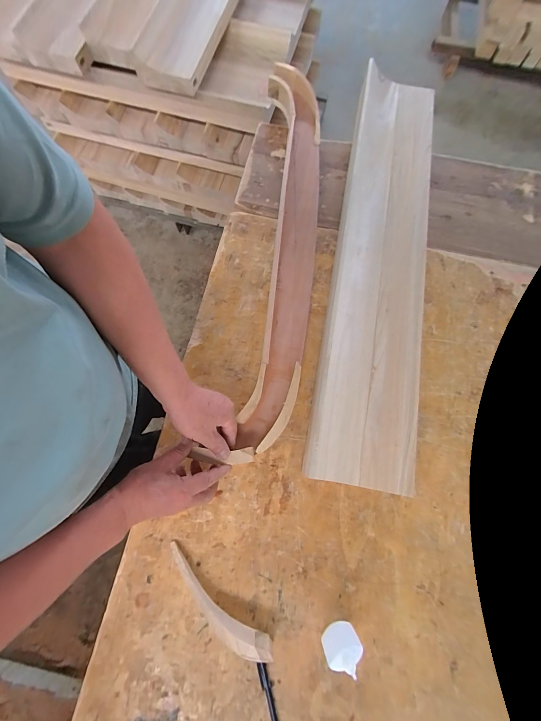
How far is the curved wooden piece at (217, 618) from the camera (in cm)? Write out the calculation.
Opposite edges: (174, 558), (272, 656)
Physical span ~ 20.3 cm
Span in pixels = sqrt((272 - 174)**2 + (656 - 558)**2) = 139 px
Focal length ~ 300 px
Depth = focal length * physical span / span in pixels = 300 * 20.3 / 139 = 43.8 cm
